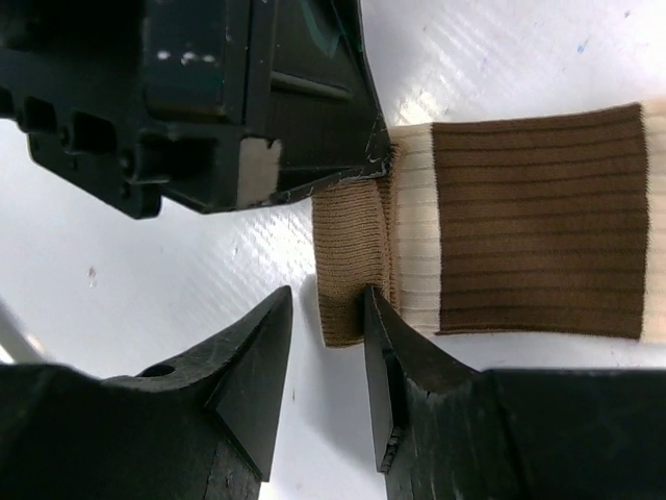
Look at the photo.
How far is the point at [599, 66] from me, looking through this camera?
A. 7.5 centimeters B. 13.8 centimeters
B
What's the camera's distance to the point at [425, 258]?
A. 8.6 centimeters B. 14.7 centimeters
B
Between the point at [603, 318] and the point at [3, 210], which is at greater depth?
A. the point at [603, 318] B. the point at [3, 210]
B
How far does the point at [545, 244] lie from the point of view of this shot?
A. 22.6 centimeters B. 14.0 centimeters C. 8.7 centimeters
B
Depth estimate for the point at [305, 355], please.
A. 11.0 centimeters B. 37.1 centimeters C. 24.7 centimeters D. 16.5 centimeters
D
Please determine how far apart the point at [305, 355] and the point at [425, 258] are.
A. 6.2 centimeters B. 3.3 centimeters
A
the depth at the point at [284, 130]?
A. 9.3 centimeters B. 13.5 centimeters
A
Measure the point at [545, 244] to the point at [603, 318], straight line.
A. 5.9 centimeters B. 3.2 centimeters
B
